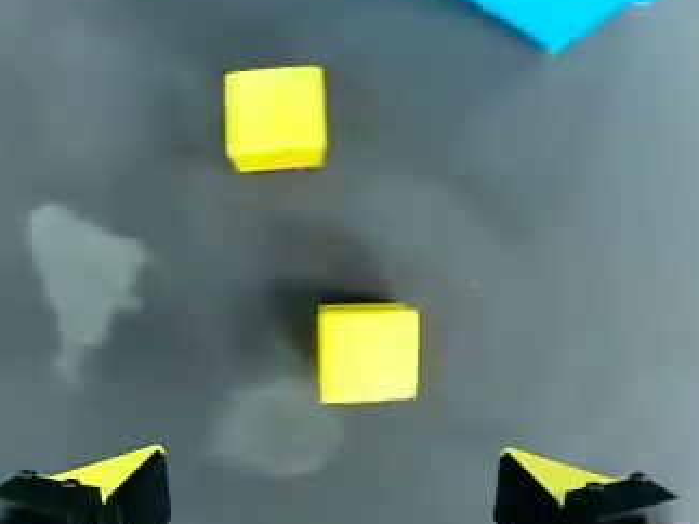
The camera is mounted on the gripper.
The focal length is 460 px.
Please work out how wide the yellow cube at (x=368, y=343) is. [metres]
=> Roughly 0.033 metres.
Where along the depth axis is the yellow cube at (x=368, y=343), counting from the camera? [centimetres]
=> Roughly 14.7 centimetres.
